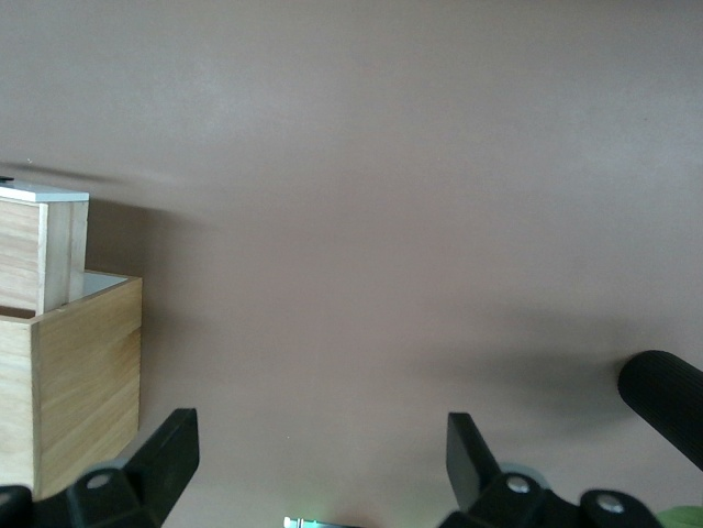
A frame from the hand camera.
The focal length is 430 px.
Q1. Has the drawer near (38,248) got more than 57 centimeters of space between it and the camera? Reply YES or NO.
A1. NO

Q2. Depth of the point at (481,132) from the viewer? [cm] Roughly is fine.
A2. 55 centimeters

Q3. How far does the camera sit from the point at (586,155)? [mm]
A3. 552 millimeters

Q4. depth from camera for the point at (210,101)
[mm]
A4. 557 millimeters

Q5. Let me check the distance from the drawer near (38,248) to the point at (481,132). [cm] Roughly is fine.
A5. 52 centimeters

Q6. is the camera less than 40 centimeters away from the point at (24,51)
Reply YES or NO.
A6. NO

